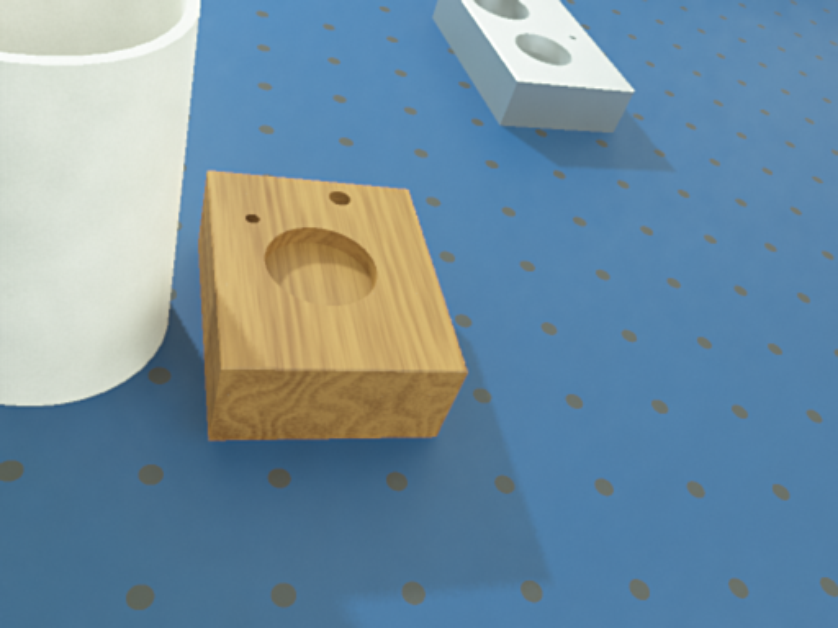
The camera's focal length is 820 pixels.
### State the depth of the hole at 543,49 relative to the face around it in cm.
1.1 cm

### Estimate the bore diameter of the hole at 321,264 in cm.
3.7 cm

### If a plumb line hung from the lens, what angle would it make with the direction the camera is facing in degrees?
48 deg

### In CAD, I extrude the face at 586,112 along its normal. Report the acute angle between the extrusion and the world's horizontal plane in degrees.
0 deg

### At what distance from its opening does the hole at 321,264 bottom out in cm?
0.7 cm

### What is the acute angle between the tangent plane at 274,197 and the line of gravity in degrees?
90 deg

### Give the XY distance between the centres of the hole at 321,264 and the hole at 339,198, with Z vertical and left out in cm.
3.8 cm

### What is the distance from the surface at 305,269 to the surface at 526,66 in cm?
21.6 cm

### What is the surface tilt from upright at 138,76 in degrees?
0 deg

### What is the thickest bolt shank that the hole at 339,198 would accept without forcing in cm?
0.8 cm

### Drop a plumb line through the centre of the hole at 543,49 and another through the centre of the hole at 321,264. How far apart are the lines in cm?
24.7 cm

